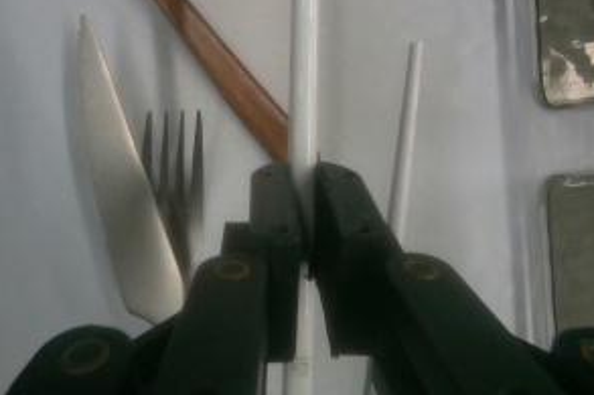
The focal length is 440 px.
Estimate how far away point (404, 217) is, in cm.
19.6
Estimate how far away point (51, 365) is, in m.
0.051
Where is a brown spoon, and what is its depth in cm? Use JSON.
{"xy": [258, 112], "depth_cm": 16.7}
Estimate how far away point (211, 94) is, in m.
0.169
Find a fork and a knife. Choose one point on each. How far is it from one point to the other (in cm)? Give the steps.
Fork: at (179, 201), depth ≈ 16.3 cm
Knife: at (144, 270), depth ≈ 15.0 cm
Difference across the image ≈ 2.4 cm
Depth difference = 16.3 - 15.0 = 1.3 cm
Distance = √(difference across the image² + depth difference²) = √(2.4² + 1.3²) = 2.7 cm
